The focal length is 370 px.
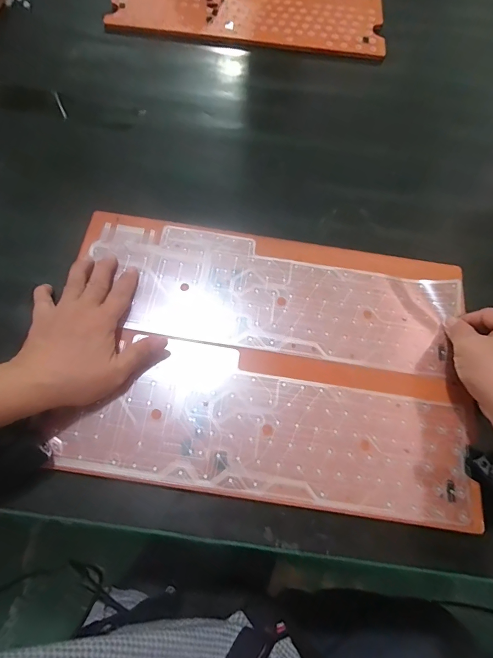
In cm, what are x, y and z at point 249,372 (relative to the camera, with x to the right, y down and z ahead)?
(0.3, 4.4, 37.5)

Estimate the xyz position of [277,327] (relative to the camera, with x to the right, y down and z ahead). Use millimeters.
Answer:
(32, -1, 389)

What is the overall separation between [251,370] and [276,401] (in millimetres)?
40

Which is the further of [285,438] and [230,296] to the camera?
[230,296]

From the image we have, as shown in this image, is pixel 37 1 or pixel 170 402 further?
pixel 37 1

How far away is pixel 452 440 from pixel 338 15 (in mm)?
656

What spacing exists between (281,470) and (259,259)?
0.222 metres

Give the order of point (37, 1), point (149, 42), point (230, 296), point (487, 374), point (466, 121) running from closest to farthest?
1. point (487, 374)
2. point (230, 296)
3. point (149, 42)
4. point (37, 1)
5. point (466, 121)

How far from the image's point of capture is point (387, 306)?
406 mm

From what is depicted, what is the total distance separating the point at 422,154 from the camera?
248.0cm

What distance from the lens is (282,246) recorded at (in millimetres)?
427

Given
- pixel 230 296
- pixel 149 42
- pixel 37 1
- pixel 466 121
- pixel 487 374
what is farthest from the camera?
pixel 466 121

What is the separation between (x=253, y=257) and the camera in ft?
1.371

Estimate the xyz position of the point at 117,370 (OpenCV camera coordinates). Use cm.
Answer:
(-11.8, 3.8, 33.7)

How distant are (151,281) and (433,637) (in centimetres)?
63.5

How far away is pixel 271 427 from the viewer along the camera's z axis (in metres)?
0.352

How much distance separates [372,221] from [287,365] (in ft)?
0.709

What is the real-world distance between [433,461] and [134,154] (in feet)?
1.677

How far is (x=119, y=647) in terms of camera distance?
0.298 m

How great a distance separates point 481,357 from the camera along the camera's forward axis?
13.30 inches

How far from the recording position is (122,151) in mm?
494

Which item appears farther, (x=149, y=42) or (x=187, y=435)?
(x=149, y=42)

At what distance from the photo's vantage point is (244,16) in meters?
0.576
